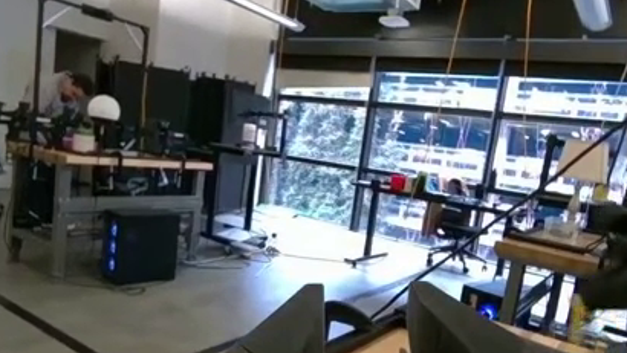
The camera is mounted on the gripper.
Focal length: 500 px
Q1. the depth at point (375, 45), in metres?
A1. 5.439 metres

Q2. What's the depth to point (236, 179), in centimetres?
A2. 523.0 centimetres

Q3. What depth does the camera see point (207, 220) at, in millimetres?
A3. 4864 millimetres

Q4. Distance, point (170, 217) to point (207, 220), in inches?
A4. 54.3 inches

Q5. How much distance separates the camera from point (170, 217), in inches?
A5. 137.5 inches

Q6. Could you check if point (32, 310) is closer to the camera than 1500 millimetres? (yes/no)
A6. No

